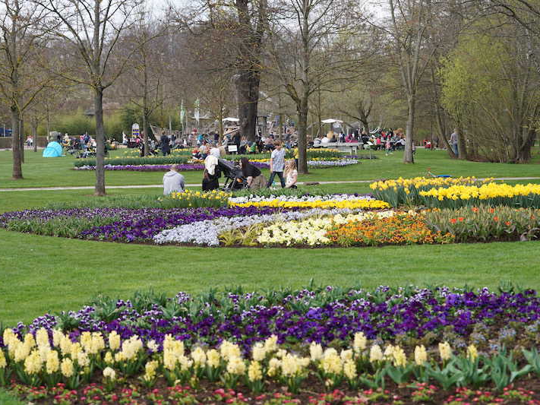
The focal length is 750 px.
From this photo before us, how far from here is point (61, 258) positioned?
33.7 feet

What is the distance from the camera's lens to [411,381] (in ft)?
16.0

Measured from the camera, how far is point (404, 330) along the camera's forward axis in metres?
5.79

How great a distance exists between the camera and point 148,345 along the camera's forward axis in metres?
5.44

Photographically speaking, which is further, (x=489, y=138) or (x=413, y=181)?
(x=489, y=138)

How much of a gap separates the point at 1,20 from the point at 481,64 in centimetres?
2015

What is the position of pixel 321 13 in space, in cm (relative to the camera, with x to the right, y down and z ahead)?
(171, -626, 2496)

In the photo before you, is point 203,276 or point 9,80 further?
point 9,80

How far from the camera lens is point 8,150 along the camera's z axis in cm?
5791

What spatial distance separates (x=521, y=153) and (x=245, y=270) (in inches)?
1099

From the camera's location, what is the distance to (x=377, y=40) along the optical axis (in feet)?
90.6

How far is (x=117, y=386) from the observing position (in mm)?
5054

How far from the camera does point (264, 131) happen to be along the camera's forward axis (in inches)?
2997

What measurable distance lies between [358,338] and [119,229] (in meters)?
7.91

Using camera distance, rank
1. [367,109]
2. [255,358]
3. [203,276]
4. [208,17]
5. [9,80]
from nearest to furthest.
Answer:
[255,358] < [203,276] < [9,80] < [208,17] < [367,109]

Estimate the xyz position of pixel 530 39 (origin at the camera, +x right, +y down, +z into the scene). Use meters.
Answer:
(6.92, -4.34, 20.10)

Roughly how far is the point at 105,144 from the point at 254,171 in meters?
32.0

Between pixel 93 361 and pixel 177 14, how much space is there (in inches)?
929

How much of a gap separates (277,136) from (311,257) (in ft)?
187

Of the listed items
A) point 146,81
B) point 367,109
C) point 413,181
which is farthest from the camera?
point 367,109

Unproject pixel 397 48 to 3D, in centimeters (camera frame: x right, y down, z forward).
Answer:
(525, -634, 3108)

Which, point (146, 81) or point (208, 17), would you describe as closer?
point (208, 17)

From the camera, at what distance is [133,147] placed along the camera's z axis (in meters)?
52.7
